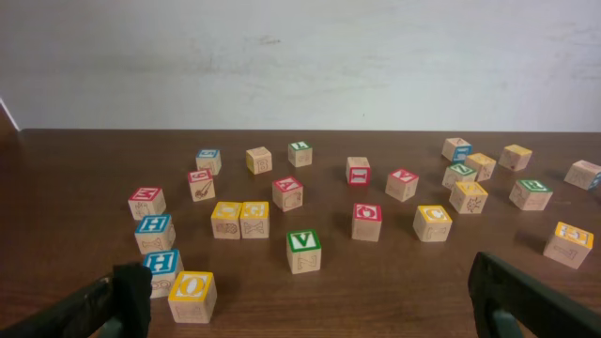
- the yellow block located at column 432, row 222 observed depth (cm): 34
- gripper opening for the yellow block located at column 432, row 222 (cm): 4
